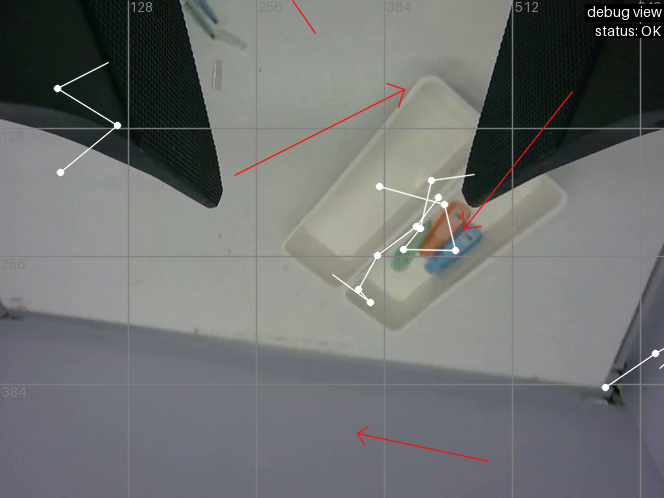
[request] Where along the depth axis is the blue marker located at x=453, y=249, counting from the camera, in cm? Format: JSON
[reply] {"answer_cm": 50.6}
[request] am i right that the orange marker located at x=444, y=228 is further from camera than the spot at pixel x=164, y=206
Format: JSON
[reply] {"answer": false}
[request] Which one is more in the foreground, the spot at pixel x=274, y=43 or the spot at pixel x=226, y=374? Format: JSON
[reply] {"answer": "spot at pixel x=274, y=43"}
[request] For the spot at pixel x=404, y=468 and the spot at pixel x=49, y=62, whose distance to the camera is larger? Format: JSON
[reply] {"answer": "spot at pixel x=404, y=468"}
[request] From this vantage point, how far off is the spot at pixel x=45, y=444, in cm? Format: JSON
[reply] {"answer_cm": 58.6}
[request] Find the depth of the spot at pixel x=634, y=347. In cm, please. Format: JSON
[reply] {"answer_cm": 56.7}
